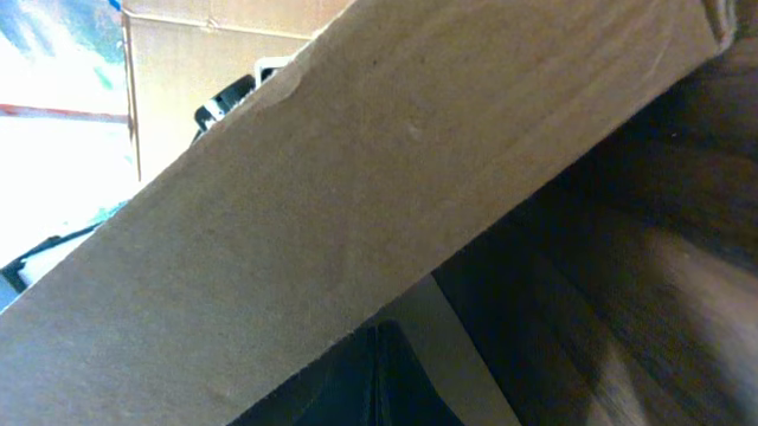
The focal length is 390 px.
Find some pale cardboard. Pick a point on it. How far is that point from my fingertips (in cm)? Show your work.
Where the fingertips would meet: pixel (374, 352), depth ~ 9.5 cm
Pale cardboard: pixel (448, 96), depth ~ 5.3 cm
Ahead = object depth - fingertip depth = 5.3 - 9.5 = -4.2 cm
Right of the fingertips ~ 1.0 cm
Down from the fingertips ~ -5.1 cm
Distance = sqrt(ahead**2 + right**2 + down**2) = sqrt((-4.2)**2 + 1.0**2 + (-5.1)**2) = 6.7 cm
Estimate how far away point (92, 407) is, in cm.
6.7
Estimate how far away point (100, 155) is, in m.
0.94
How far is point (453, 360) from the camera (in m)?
0.14
